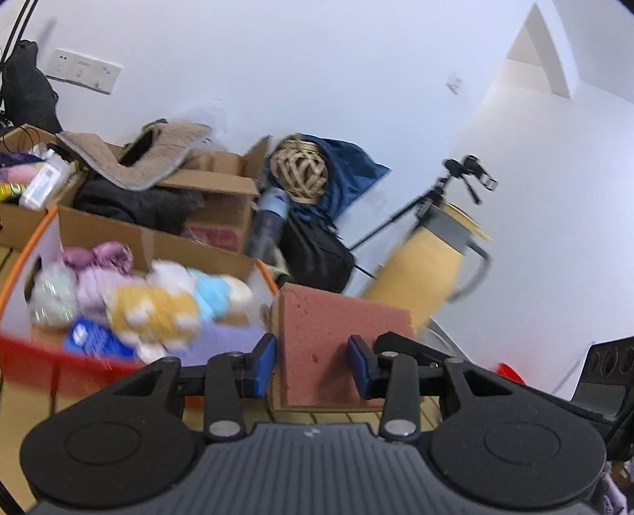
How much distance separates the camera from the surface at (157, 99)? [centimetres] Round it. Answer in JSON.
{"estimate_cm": 70}
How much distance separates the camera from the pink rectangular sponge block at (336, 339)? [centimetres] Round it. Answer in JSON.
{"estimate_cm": 15}
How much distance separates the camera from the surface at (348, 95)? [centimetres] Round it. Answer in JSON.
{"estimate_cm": 96}
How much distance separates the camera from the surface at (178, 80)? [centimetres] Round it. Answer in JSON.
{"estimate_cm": 70}
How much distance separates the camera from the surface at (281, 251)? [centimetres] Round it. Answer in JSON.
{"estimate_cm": 67}
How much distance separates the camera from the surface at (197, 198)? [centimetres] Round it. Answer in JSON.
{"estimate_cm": 57}
